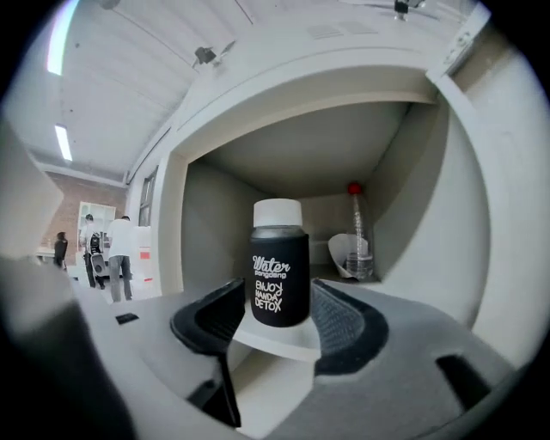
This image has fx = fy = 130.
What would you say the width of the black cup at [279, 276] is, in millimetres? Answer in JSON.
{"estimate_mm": 68}
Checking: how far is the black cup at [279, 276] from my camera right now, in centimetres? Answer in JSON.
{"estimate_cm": 13.5}
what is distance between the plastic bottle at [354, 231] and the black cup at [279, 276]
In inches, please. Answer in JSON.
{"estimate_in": 10.6}
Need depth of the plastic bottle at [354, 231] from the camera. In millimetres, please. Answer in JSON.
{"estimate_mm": 312}
